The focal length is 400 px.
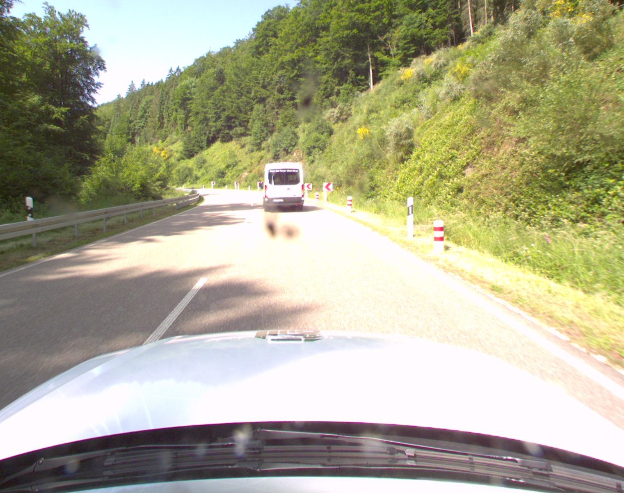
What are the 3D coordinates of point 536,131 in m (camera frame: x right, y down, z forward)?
(4.62, -2.37, 8.36)

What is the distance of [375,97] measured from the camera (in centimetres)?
4833

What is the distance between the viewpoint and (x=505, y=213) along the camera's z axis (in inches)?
436

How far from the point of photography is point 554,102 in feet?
26.5

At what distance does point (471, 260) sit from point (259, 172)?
65139 mm

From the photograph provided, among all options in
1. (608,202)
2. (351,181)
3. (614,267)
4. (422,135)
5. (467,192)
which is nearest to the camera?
(614,267)

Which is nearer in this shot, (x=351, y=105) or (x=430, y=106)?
(x=430, y=106)

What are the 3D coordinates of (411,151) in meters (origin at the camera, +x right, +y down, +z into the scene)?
(5.68, -5.46, 23.00)

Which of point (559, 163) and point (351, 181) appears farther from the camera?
point (351, 181)

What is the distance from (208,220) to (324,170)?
89.1 ft

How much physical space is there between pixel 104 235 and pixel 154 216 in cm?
665

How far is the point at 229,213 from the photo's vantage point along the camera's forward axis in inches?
777

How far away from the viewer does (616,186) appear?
7887mm

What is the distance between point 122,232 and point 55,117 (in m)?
59.8

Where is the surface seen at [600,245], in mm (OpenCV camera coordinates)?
(4655, -78, 6939)

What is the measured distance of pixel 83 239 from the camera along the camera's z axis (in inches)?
437

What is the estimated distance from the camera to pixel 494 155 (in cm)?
1292

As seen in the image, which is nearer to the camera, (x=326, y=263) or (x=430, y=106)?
(x=326, y=263)

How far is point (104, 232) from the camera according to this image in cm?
1276

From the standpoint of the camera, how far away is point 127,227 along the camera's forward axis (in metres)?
14.1

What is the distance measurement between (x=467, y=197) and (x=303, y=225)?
562cm

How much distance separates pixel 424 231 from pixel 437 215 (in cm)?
64

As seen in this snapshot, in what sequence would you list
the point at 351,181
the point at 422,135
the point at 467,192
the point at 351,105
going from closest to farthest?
the point at 467,192 → the point at 422,135 → the point at 351,181 → the point at 351,105
